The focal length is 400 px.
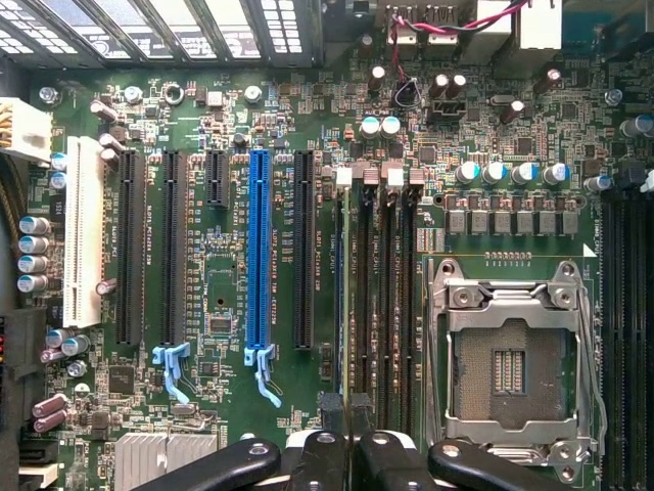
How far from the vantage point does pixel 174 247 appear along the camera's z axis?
7.36 inches

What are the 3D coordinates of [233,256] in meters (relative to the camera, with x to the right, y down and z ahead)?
(-0.045, 0.003, 0.194)

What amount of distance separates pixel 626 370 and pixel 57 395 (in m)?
0.272

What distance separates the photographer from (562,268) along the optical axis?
0.625 feet

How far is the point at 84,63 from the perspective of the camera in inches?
7.59

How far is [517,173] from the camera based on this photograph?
0.186 metres

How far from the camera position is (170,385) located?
17.7cm

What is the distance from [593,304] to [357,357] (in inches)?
4.55

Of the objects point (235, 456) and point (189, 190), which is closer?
point (235, 456)

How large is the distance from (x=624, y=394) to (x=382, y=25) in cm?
20.6

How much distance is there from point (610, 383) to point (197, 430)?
19.6 cm

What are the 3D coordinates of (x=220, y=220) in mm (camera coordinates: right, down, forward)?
(-51, -14, 194)

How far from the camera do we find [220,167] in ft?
0.609

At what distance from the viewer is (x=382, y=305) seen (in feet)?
0.622

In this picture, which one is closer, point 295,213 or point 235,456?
point 235,456

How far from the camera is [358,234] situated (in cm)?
19.2

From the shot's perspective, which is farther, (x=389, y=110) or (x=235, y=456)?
(x=389, y=110)

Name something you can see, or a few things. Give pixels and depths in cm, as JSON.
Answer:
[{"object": "motherboard", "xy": [225, 298], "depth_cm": 19.3}, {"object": "processor socket", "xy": [506, 367], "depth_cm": 18.8}]
